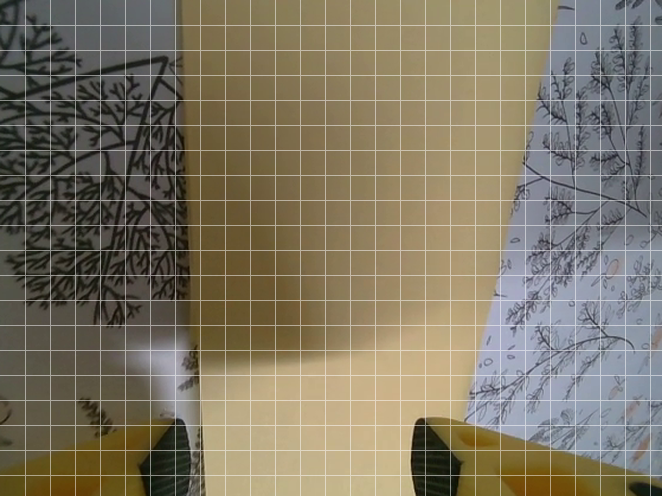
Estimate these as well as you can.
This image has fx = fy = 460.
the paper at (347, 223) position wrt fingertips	Right 0.4in, then up 1.4in, then forward 1.3in
